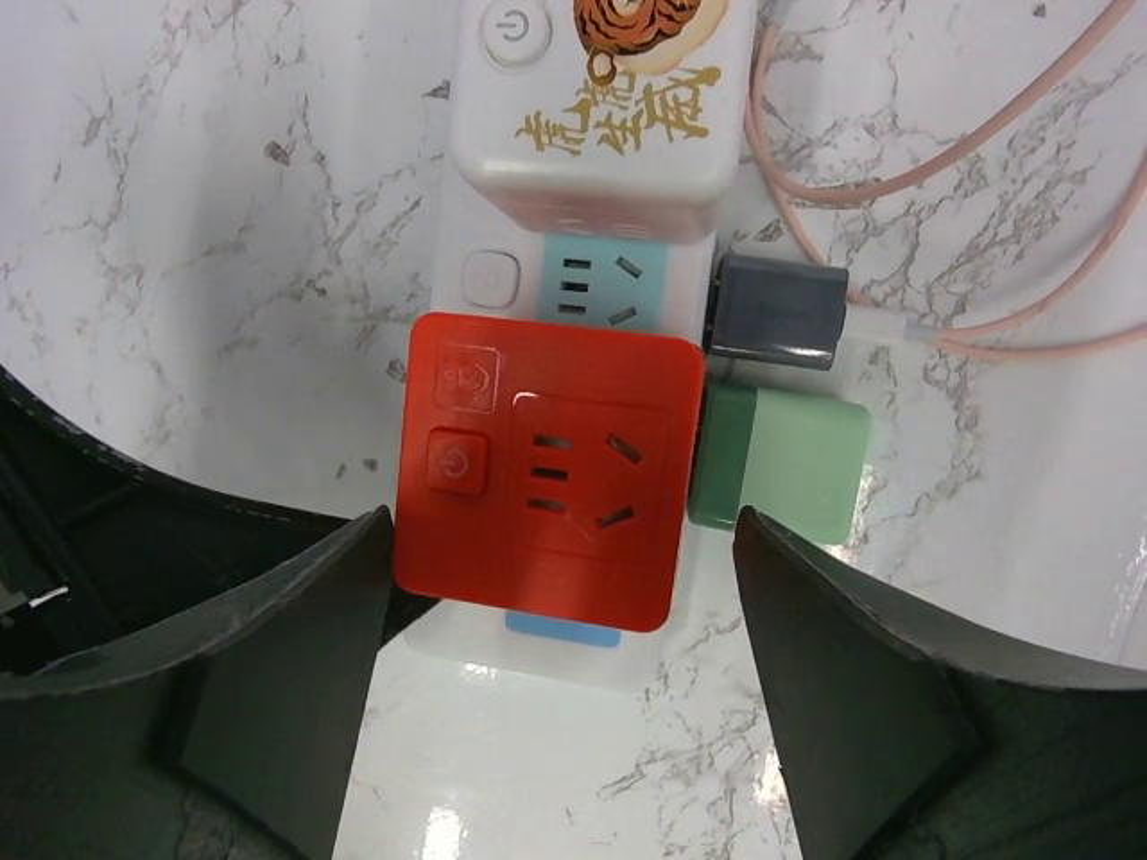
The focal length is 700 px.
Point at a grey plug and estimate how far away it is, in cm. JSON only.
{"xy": [775, 309], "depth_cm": 18.6}
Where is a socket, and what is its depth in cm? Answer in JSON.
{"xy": [577, 658], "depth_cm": 20.3}
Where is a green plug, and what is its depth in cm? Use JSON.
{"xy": [782, 464], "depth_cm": 19.0}
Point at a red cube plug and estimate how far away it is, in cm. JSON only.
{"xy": [547, 472], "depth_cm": 13.9}
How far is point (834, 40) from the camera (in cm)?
20.4
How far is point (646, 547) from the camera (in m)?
0.14
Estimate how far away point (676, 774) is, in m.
0.23
